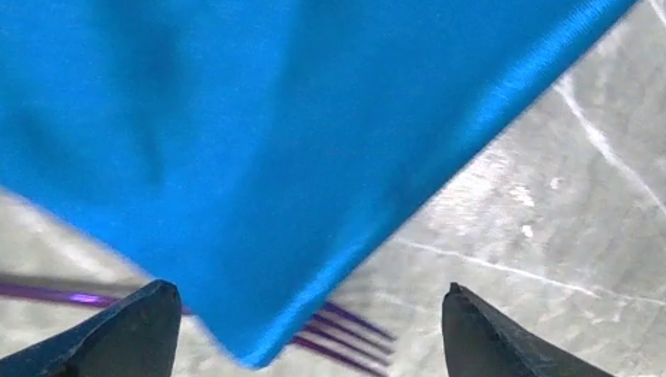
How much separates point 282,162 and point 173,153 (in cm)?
3.1

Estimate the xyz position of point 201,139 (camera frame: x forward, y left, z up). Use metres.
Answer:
(0.169, 0.036, 0.013)

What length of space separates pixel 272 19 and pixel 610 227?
0.380 feet

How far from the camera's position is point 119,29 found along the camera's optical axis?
155mm

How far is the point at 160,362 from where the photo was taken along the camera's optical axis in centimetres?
13.1

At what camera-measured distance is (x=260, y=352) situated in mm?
178

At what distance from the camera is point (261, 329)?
0.582ft

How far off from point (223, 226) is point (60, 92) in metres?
0.057

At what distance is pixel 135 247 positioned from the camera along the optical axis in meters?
0.186

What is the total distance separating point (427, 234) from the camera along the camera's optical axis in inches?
7.27

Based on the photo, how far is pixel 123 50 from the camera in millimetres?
157

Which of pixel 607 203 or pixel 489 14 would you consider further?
pixel 607 203

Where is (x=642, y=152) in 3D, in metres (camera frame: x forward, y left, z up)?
(0.171, -0.087, 0.010)

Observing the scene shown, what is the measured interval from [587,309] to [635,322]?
1.8 centimetres

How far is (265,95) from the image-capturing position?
16.3 centimetres

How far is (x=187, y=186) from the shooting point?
6.92 inches

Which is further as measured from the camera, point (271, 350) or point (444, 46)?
point (271, 350)

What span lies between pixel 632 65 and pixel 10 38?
0.159 meters

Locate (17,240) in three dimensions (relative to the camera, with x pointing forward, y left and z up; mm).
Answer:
(186, 97, -16)

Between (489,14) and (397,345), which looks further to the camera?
(397,345)

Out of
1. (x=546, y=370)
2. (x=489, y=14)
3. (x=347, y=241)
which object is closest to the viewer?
(x=546, y=370)

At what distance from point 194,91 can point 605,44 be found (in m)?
0.106

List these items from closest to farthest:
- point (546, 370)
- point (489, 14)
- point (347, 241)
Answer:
point (546, 370) → point (489, 14) → point (347, 241)
